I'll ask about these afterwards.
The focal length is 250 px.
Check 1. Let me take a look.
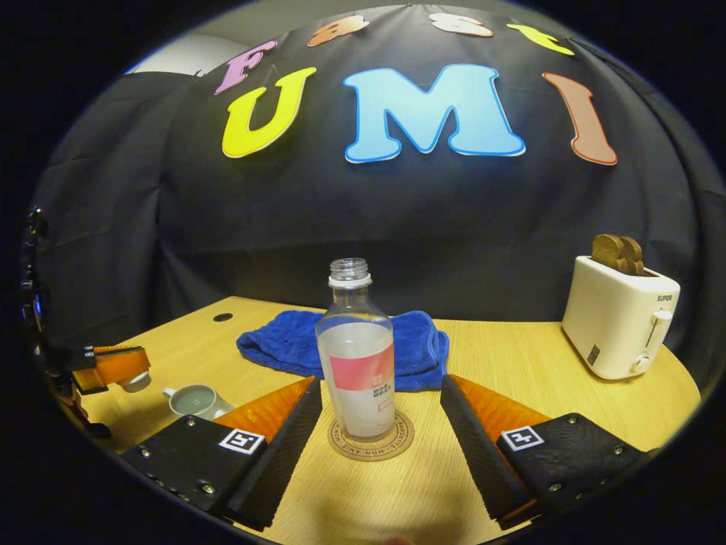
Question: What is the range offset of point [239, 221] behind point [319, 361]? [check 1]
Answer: 308 millimeters

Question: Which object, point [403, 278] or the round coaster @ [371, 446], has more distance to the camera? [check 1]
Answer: point [403, 278]

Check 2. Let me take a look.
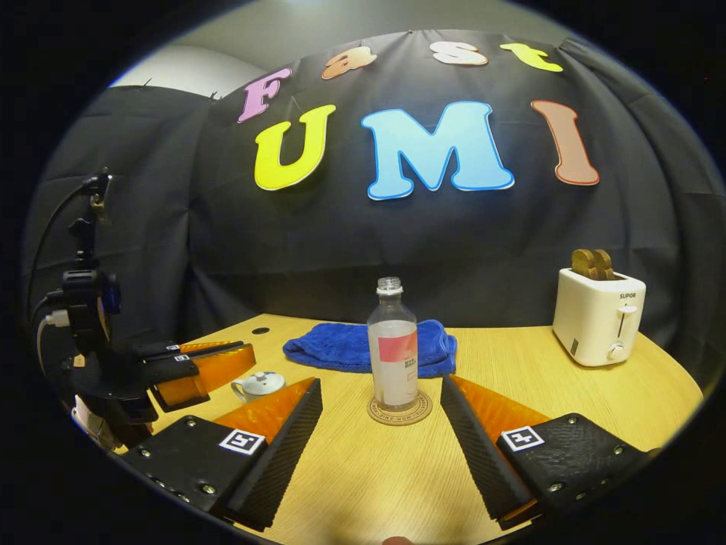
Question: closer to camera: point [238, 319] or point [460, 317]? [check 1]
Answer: point [460, 317]

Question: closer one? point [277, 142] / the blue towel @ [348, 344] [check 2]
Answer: the blue towel @ [348, 344]

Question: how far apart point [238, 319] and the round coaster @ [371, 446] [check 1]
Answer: 532 millimeters

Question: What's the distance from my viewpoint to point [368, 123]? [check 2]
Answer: 600 millimeters

